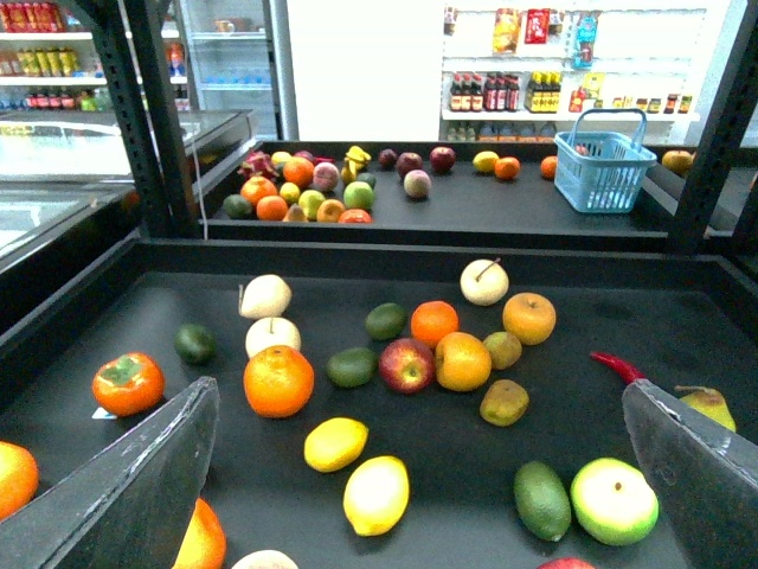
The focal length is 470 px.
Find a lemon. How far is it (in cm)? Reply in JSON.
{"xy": [377, 491], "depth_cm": 50.3}
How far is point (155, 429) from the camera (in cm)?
8.2
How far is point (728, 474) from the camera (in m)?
0.073
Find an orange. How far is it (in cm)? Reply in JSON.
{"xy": [277, 378], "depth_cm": 62.7}
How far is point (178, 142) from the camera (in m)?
0.957
